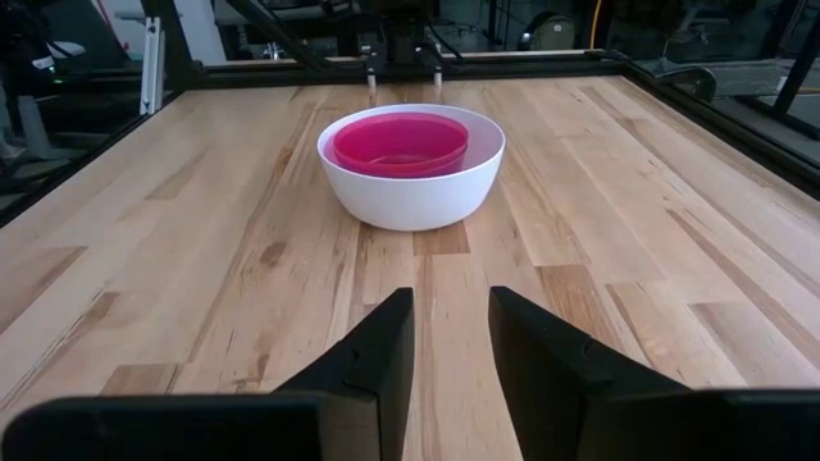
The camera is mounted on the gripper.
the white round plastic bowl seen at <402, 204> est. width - 5.4 inches
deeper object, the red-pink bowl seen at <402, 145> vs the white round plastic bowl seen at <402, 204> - the red-pink bowl
